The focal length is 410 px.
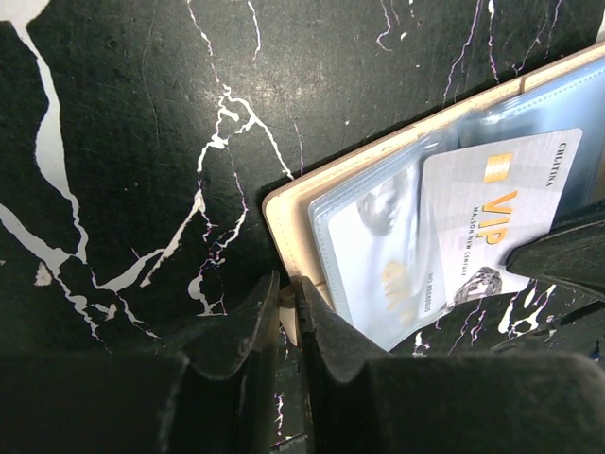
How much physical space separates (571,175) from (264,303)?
0.146m

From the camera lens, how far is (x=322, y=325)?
94 mm

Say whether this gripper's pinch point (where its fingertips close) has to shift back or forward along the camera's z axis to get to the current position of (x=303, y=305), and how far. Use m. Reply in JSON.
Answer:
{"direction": "back", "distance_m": 0.035}

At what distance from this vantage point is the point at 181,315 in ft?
0.458

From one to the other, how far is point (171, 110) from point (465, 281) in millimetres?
141

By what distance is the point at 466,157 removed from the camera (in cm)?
14.0

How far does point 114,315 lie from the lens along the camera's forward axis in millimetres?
128

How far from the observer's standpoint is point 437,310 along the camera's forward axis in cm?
18.6

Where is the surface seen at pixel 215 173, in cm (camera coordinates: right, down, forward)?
(-2.5, -1.6, 11.9)

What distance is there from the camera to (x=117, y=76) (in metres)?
0.096

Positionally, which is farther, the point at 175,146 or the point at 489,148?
the point at 489,148

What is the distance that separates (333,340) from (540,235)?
0.127 metres

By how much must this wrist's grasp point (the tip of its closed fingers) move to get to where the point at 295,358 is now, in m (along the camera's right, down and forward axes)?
(0.003, 0.038, 0.029)

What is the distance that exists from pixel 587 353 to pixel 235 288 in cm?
33.6

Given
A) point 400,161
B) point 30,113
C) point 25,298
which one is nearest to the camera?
point 30,113

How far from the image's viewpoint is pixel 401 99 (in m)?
0.133

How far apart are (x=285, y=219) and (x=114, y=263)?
54 mm

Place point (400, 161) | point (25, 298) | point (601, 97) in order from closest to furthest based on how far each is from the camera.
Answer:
point (25, 298) → point (400, 161) → point (601, 97)

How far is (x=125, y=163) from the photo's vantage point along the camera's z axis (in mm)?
106

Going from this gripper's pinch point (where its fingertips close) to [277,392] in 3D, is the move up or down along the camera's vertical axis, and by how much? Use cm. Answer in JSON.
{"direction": "down", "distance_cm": 5.7}

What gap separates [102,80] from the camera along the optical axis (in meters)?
0.095

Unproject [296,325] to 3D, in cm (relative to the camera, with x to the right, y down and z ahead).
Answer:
(-0.2, 3.6, 14.7)

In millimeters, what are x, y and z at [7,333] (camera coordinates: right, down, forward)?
(-87, 31, 116)

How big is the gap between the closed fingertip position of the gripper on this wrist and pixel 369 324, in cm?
4.1

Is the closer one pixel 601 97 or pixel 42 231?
pixel 42 231

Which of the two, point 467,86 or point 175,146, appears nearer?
point 175,146
